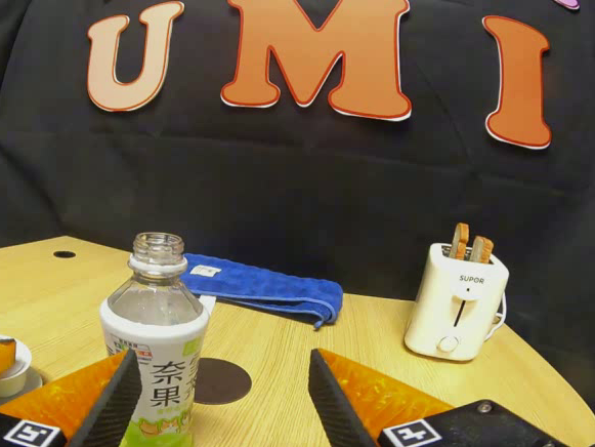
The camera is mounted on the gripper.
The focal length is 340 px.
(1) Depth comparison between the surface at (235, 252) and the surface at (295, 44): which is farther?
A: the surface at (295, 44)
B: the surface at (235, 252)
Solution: B
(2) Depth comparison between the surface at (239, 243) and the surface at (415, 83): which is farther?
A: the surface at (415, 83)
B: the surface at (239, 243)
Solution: B
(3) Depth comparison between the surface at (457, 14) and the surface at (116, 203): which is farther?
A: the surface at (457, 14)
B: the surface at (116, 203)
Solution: B
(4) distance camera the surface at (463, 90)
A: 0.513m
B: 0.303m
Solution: A
